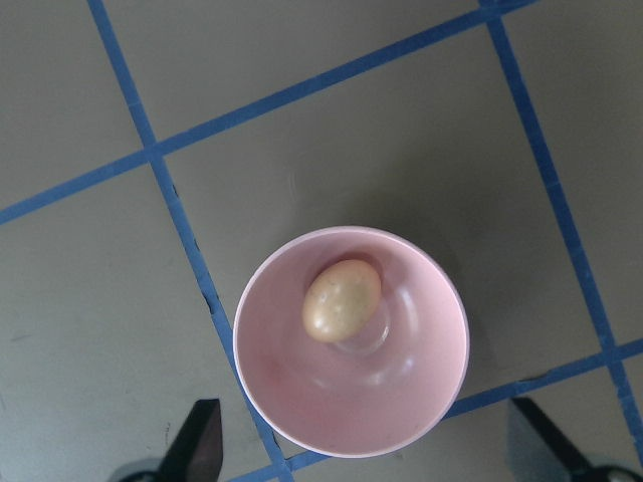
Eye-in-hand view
> Calculate the distance from the egg @ 342,299 to the pink bowl @ 392,412. I need it in mm. Digits only.
76
> Tell me the distance from the camera to the egg @ 342,299. I need it in mm. Digits only.
284
> More than 220 millimetres between the camera and the pink bowl @ 392,412?
Yep
> Let me know whether the point at 495,430 is farther from the camera than 100 millimetres.
Yep
